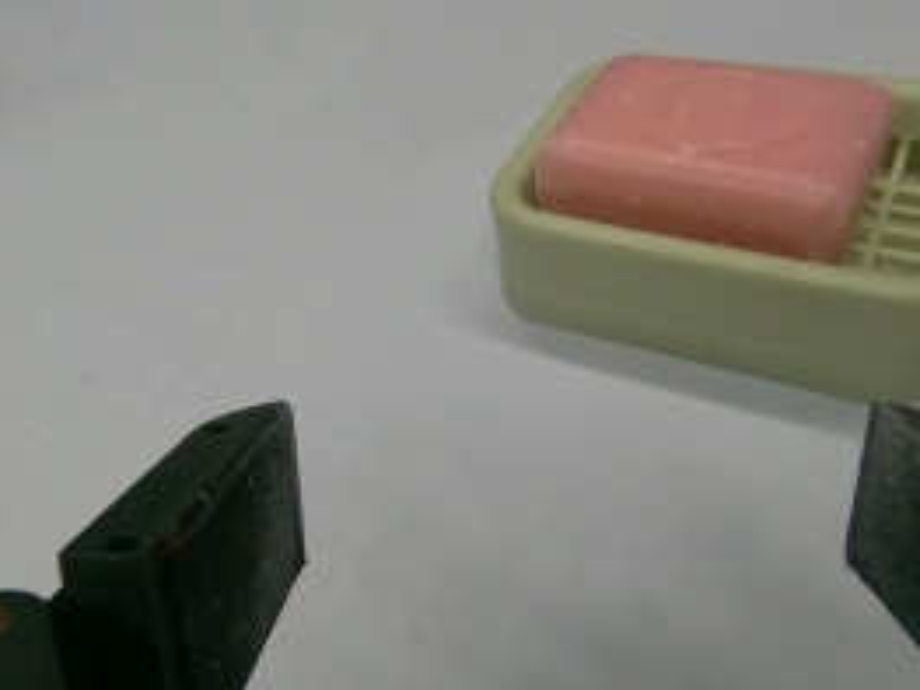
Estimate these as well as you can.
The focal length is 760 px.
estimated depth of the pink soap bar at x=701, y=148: 17.7 cm.
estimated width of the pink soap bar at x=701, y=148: 7.3 cm.
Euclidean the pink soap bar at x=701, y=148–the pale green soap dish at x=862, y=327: 5.5 cm.
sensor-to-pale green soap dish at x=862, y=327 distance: 16.5 cm.
